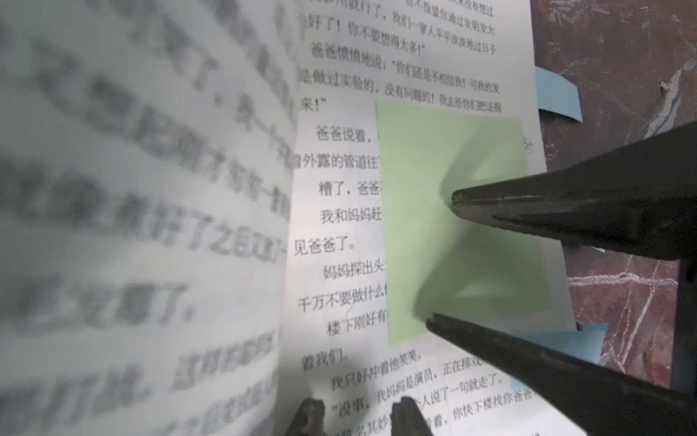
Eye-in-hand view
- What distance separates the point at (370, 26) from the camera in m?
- 0.118 m
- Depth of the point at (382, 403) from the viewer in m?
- 0.115 m
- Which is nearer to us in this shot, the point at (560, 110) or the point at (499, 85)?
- the point at (499, 85)
